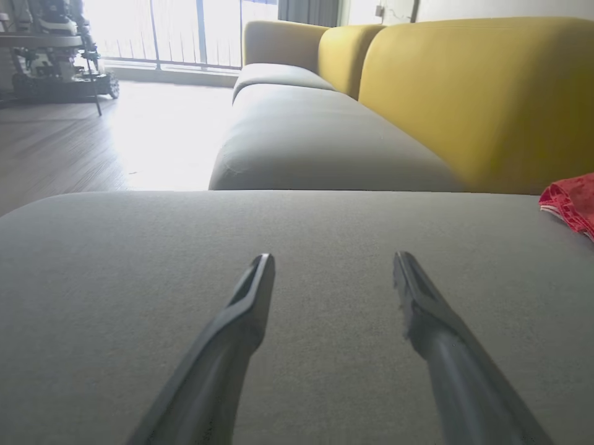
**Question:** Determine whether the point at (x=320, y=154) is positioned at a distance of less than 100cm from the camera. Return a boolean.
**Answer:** True

